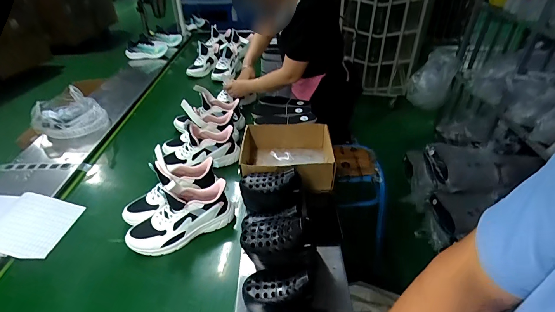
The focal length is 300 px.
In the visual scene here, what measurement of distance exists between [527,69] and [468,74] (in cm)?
59.9

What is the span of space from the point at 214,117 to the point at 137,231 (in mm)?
489

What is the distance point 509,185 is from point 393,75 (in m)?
1.366

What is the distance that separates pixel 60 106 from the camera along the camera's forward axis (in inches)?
43.62

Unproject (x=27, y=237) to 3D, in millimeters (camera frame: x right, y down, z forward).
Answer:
(-629, 205, 761)

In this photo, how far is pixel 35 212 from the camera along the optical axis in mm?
826

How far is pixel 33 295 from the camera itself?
2.178 ft

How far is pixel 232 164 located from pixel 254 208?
0.811 ft

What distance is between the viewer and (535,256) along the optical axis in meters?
0.253

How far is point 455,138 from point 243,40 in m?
1.441

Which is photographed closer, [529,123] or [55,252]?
[55,252]

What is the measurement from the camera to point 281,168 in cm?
82.1

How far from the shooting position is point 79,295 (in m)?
0.665

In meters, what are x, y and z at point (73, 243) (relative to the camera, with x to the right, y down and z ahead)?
(-0.526, 0.225, 0.780)

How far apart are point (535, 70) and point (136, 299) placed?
5.546 ft

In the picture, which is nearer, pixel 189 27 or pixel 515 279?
pixel 515 279

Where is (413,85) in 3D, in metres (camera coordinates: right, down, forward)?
(0.811, -0.421, 1.797)

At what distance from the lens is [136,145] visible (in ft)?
3.971

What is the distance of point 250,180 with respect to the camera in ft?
2.531

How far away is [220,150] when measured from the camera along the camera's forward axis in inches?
38.82

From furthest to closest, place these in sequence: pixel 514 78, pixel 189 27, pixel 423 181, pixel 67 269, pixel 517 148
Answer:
pixel 189 27 → pixel 423 181 → pixel 517 148 → pixel 514 78 → pixel 67 269

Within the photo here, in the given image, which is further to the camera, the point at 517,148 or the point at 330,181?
the point at 517,148

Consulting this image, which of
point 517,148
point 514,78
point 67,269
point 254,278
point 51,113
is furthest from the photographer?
point 517,148
